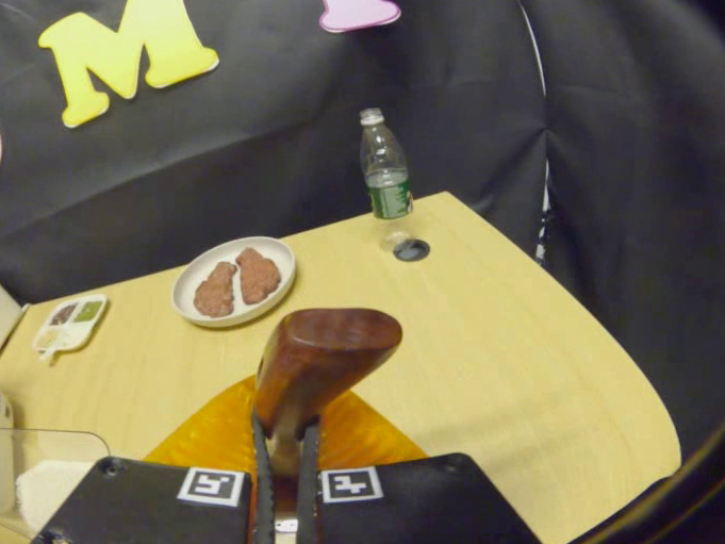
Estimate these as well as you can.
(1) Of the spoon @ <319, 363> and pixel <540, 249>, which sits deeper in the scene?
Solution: pixel <540, 249>
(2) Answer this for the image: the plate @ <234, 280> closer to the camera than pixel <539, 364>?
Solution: No.
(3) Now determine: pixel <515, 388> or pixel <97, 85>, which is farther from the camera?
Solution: pixel <97, 85>
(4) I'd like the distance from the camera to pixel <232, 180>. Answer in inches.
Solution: 24.2
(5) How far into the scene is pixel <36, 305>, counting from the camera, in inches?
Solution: 21.0
